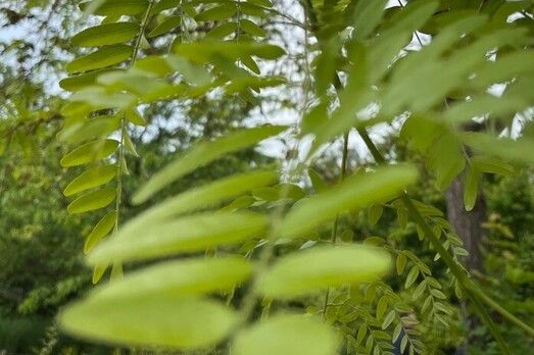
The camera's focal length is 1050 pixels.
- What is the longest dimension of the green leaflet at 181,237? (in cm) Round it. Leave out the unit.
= 3
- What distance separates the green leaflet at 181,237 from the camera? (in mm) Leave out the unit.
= 175
